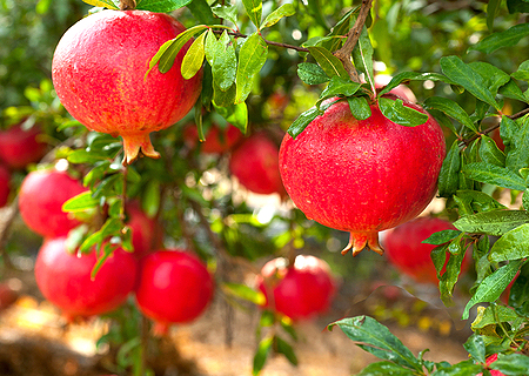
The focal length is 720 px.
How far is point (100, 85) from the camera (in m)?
0.421
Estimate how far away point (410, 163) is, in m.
0.399
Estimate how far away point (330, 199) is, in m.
0.403
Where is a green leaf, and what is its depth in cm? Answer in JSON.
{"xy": [377, 341], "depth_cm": 38.8}
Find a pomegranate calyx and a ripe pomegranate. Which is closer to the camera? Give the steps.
Pomegranate calyx: at (363, 243), depth: about 43.7 cm
Ripe pomegranate: at (362, 172), depth: about 39.4 cm
Comparison: 39.4 < 43.7
Closer to the camera: ripe pomegranate
